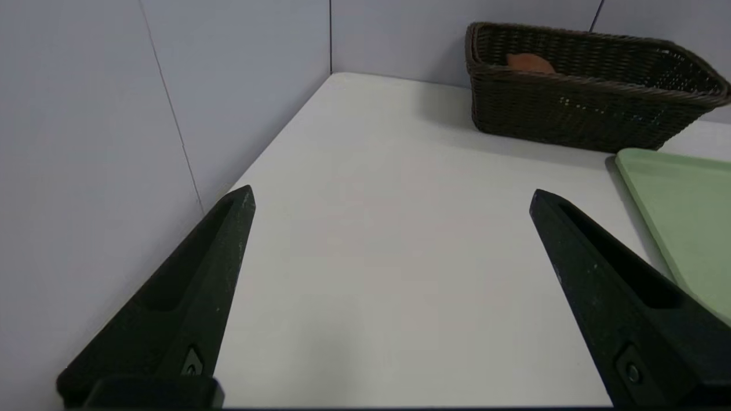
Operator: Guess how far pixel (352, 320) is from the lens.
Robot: 11.0 inches
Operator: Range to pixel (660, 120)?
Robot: 17.0 inches
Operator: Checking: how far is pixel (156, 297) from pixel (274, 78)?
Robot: 17.7 inches
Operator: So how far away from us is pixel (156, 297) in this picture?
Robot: 3.0 inches
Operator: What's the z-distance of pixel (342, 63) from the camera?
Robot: 26.3 inches
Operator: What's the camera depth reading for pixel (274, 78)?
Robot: 18.9 inches
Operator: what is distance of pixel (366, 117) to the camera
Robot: 21.2 inches
